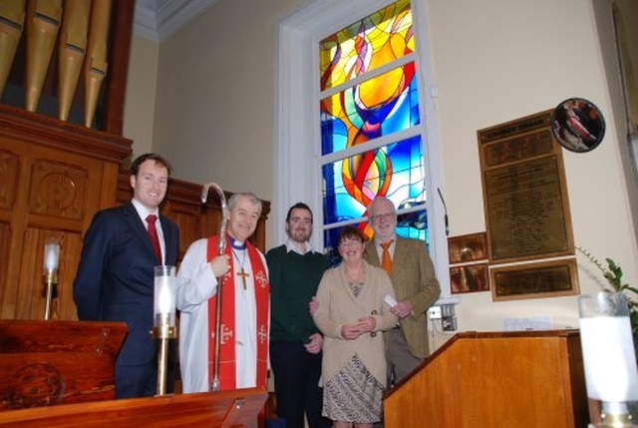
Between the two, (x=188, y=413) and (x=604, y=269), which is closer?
(x=188, y=413)

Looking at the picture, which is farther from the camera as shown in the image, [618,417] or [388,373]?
[388,373]

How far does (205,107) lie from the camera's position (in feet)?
18.1

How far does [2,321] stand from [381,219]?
2170 millimetres

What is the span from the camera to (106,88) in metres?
3.70

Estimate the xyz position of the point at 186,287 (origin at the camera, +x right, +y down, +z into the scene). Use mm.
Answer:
(-566, 316, 2303)

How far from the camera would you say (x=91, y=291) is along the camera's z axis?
7.27ft

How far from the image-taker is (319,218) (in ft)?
14.4

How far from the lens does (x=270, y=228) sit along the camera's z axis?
4.44 metres

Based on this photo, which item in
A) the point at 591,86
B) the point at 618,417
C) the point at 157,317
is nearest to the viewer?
the point at 618,417

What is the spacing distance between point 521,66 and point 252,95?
2.59 metres

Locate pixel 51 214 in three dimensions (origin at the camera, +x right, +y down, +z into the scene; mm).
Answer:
(-1543, 0, 3096)

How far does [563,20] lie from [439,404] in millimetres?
2311

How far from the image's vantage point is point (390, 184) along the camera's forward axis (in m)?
4.03

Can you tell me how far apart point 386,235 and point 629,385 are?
2161 millimetres

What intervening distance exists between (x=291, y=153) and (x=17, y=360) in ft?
11.2

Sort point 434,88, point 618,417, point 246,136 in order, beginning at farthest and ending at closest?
point 246,136 → point 434,88 → point 618,417

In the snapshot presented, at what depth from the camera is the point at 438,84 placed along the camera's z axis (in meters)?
3.61

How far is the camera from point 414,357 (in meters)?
2.90

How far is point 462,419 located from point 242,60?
4.17 metres

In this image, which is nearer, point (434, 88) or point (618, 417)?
point (618, 417)

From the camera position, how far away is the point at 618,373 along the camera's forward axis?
40.9 inches

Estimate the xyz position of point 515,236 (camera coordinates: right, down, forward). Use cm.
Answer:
(111, 13, 302)
